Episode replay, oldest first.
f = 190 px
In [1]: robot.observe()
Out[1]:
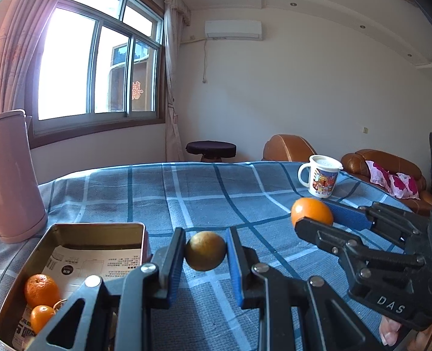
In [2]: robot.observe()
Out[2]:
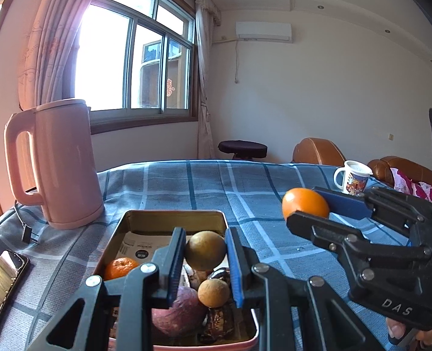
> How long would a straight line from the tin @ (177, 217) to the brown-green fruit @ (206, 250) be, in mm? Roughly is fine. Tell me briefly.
I'd say 175 mm.
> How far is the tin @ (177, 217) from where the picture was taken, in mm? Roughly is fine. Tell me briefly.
It's about 267 mm away.
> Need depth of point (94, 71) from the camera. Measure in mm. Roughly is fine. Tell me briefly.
925 mm from the camera.
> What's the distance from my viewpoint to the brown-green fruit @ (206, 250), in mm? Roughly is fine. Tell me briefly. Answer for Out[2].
It's about 101 mm away.
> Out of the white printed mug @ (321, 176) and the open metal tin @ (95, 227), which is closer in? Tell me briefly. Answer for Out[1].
The open metal tin is closer to the camera.
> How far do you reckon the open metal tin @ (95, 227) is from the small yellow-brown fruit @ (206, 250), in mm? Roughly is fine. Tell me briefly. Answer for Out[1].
Looks like 187 mm.
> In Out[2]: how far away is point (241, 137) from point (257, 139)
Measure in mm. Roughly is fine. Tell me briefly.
Best guess: 231 mm.
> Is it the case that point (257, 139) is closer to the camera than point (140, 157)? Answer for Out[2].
no
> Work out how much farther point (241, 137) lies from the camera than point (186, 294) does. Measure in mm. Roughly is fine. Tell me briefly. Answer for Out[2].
That's about 2470 mm.
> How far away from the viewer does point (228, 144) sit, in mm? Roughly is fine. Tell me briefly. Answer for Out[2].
The depth is 2178 mm.
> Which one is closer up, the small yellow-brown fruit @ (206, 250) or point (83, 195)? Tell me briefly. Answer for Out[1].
That would be the small yellow-brown fruit @ (206, 250).
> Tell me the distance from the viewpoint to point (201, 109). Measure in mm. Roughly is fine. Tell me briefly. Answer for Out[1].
Roughly 2474 mm.
